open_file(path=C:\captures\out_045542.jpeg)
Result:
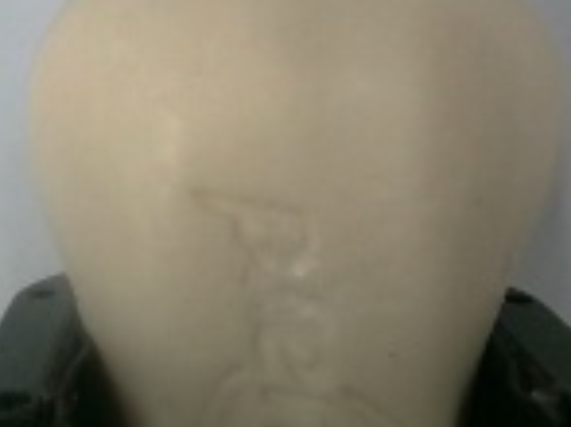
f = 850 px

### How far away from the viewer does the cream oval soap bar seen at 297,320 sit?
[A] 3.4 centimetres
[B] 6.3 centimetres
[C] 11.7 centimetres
[B]

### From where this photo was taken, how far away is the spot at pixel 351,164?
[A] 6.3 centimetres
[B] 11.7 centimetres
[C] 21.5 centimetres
[A]

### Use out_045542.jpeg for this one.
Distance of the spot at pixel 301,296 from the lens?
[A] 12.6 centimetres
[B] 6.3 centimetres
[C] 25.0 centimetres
[B]

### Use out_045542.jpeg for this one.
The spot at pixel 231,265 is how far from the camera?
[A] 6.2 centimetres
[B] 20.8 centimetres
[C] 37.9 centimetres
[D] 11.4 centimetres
[A]

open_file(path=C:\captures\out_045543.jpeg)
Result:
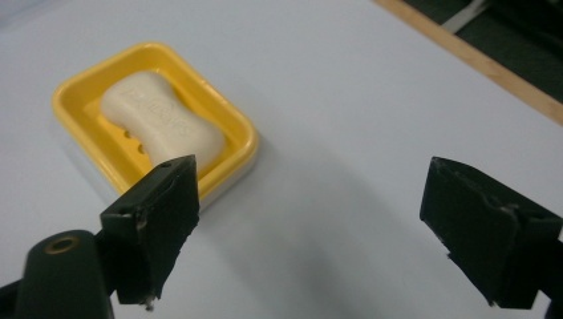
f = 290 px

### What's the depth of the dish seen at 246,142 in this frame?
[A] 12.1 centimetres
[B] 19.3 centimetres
[B]

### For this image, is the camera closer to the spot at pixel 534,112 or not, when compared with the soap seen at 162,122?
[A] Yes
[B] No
[B]

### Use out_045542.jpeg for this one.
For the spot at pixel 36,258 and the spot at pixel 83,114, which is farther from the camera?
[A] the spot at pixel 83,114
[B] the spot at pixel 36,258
[B]

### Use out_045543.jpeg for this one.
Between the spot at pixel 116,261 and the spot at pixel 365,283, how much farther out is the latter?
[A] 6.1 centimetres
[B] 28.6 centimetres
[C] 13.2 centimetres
[C]

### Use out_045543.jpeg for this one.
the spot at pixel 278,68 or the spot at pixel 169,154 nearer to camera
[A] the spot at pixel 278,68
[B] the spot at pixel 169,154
[B]

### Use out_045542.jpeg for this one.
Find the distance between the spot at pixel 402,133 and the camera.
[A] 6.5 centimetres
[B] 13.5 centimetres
[A]

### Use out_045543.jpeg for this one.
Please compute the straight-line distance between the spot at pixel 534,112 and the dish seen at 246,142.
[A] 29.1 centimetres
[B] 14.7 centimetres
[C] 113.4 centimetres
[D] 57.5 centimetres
[A]

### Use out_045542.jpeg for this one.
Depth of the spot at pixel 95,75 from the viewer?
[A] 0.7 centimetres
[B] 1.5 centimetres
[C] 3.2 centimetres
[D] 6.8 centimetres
[D]

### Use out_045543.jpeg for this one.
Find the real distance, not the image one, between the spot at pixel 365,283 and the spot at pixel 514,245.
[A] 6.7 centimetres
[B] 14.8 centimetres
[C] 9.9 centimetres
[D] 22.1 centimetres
[B]

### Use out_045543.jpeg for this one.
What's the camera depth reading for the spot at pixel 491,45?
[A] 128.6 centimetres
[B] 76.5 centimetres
[A]

